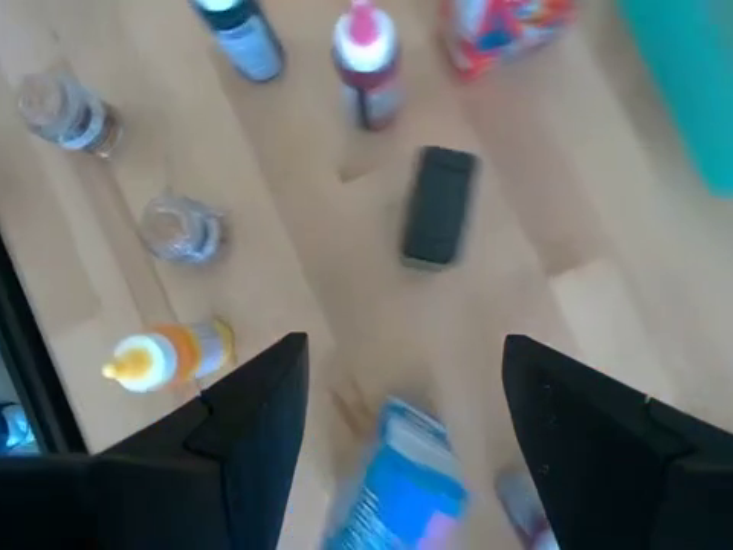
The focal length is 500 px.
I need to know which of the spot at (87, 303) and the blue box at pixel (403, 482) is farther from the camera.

spot at (87, 303)

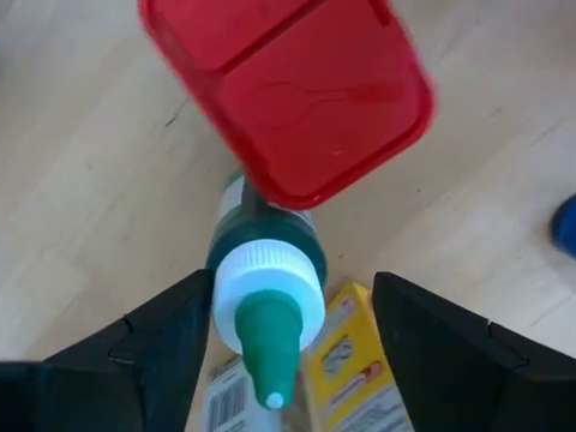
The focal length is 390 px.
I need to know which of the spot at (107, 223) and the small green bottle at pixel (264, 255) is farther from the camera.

spot at (107, 223)

